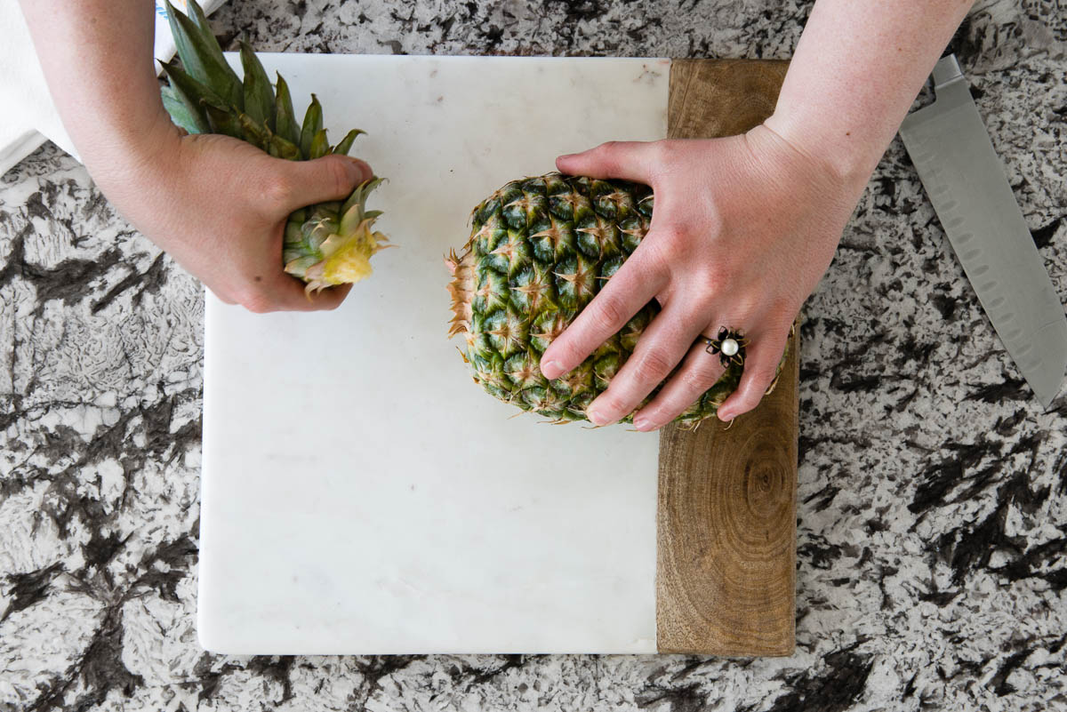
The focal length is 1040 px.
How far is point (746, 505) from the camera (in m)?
0.603
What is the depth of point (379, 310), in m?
0.601
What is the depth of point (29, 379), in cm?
63.0
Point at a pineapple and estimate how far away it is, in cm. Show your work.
Position in the image: (551, 288)
Edges: (526, 180), (583, 419)
Apparent size = √((583 - 526)² + (419 - 180)²) = 246 px
True size ≈ 12.0 cm
Distance = focal length × true size / apparent size = 1040 × 12.0 / 246 = 50.7 cm
